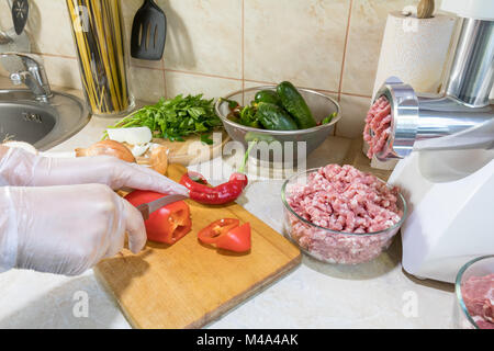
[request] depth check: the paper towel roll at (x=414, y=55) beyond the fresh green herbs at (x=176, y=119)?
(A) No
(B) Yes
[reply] (A)
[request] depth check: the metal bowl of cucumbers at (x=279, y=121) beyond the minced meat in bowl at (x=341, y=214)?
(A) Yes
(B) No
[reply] (A)
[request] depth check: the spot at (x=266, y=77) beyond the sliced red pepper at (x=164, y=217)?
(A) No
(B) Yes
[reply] (B)
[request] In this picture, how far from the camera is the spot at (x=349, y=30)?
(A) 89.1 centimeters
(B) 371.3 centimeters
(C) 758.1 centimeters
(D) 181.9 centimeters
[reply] (A)
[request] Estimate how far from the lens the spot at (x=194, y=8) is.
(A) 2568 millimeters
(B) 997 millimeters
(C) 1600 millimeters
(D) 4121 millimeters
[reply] (B)
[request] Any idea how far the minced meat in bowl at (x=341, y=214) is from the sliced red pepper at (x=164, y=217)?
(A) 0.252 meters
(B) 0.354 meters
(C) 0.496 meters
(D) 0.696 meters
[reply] (A)
